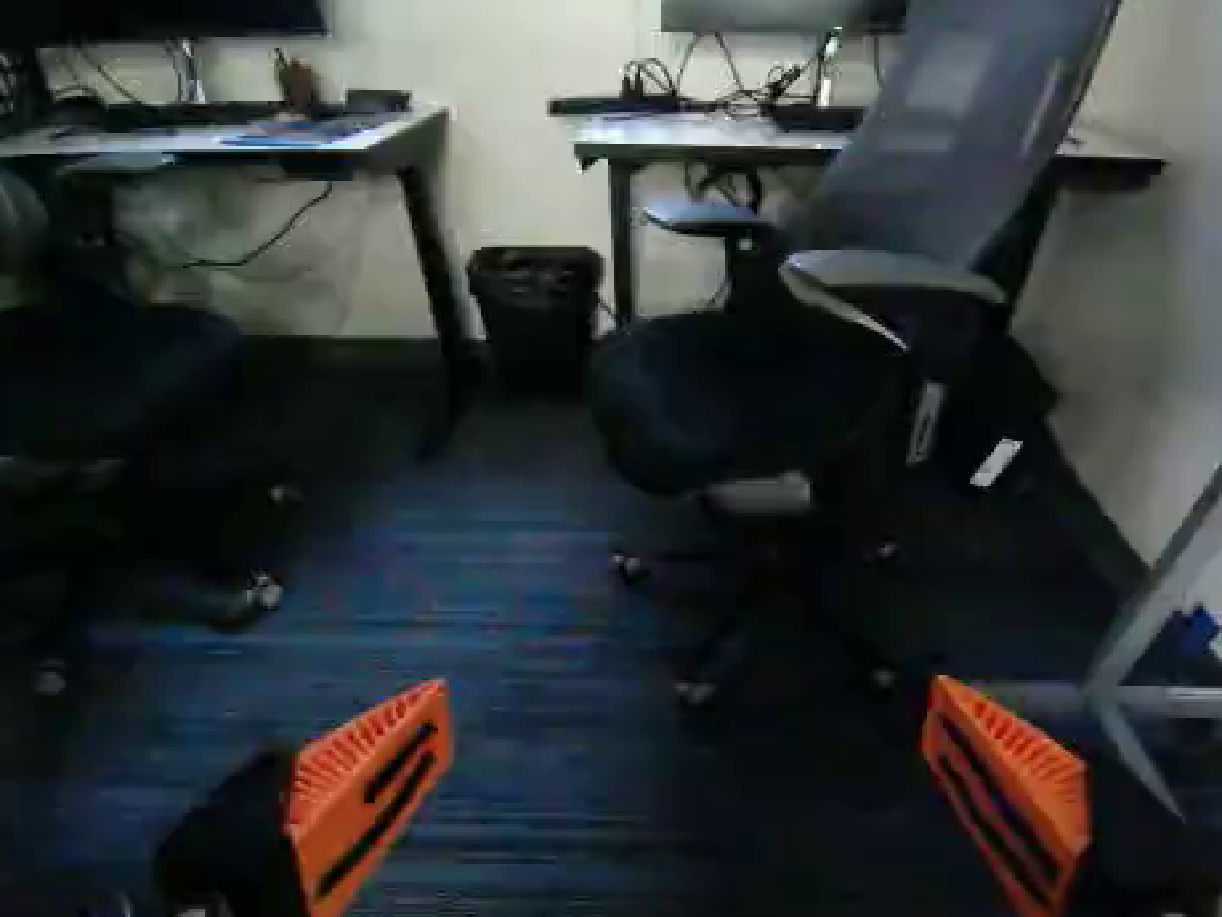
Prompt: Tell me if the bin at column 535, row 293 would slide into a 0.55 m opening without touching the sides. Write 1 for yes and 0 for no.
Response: 1

